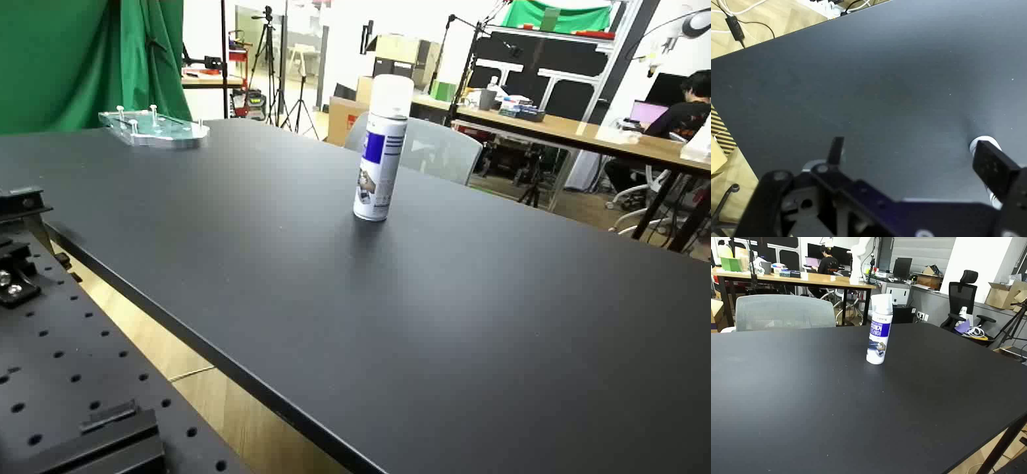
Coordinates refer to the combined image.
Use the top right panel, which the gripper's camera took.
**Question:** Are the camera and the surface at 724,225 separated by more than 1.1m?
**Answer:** yes

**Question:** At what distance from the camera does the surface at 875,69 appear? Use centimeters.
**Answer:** 52.4cm

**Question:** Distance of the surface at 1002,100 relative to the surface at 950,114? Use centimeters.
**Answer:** 10.8cm

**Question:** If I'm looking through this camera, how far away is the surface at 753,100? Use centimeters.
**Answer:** 60.7cm

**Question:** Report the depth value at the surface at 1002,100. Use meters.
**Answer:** 0.519m

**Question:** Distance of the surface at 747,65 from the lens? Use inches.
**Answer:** 22.5in

